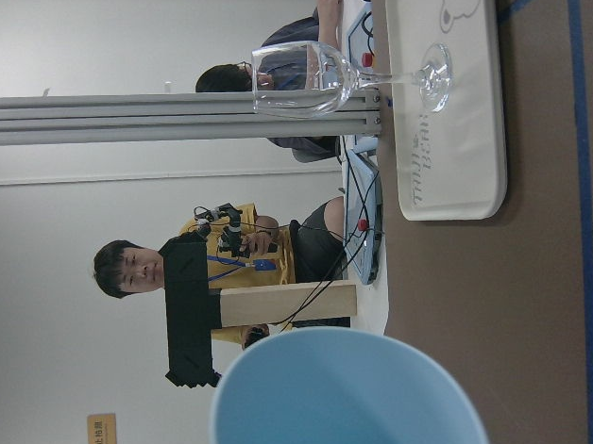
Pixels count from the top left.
From the lens, the spot at pixel (x=412, y=287) is about 58 cm away.
The spot at pixel (x=520, y=330) sits 36 cm from the camera.
From the camera's viewpoint, the closer of the spot at pixel (x=262, y=237) and the spot at pixel (x=324, y=31) is the spot at pixel (x=324, y=31).
The distance from the spot at pixel (x=520, y=330) to the spot at pixel (x=403, y=117) is 31 cm.
